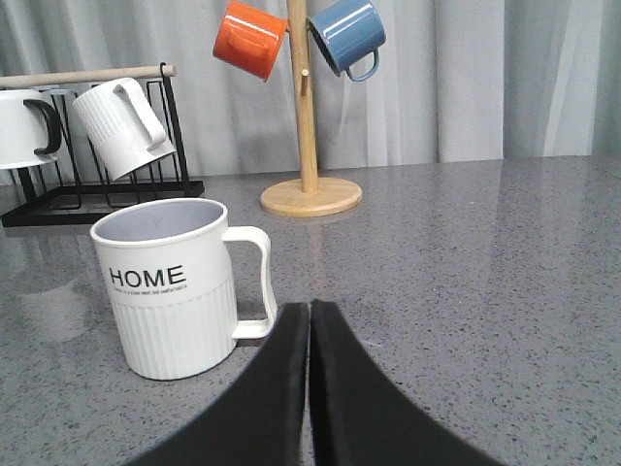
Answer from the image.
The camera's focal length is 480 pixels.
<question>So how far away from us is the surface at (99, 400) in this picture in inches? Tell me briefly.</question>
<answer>Approximately 11.5 in.</answer>
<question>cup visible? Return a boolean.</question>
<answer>true</answer>
